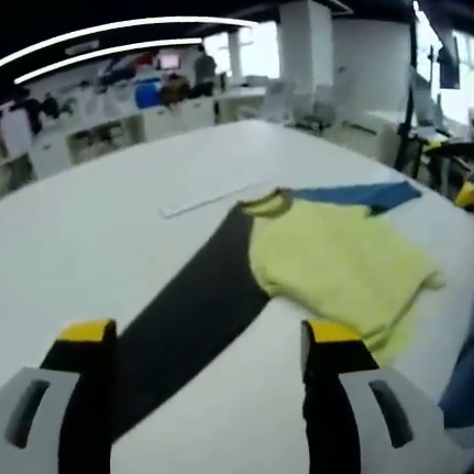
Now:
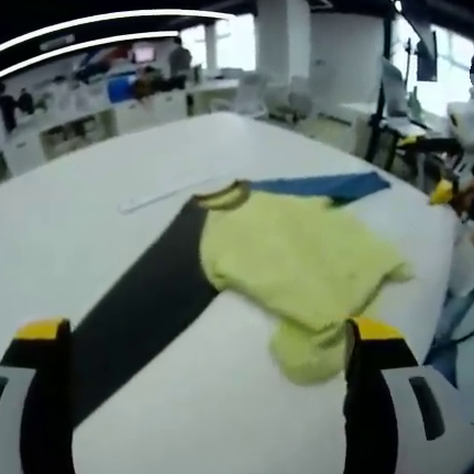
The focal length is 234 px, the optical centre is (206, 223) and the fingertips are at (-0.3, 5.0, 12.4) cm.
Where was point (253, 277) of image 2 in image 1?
[303, 284]
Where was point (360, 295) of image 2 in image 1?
[400, 301]
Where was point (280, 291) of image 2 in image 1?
[329, 298]
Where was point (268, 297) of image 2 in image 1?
[319, 303]
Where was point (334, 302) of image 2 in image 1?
[380, 308]
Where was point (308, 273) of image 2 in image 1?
[354, 280]
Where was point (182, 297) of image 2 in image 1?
[233, 303]
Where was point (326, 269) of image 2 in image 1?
[369, 277]
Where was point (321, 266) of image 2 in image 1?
[365, 274]
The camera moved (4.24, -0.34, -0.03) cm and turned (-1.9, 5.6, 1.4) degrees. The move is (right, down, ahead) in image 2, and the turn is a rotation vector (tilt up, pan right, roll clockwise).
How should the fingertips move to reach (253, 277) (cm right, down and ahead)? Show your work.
Same point in image 1: (303, 284)
Lens distortion: too large to triangulate
Estimated depth ≈ 30.6 cm
Right of the camera ≈ 6.3 cm
Down from the camera ≈ 7.3 cm
From the fingertips = (right, down, depth) - fingertips = (6.3, 7.3, 30.6) - (-0.3, 5.0, 12.4) = (6.6, 2.3, 18.2) cm
Between the fingers? no
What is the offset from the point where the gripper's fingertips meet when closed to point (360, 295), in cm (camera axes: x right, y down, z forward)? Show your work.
Same point in image 1: (400, 301)
Lens distortion: too large to triangulate
Estimated depth ≈ 26.3 cm
Right of the camera ≈ 21.4 cm
Down from the camera ≈ 10.0 cm
From the fingertips = (right, down, depth) - fingertips = (21.4, 10.0, 26.3) - (-0.3, 5.0, 12.4) = (21.7, 5.0, 13.9) cm
Between the fingers? no
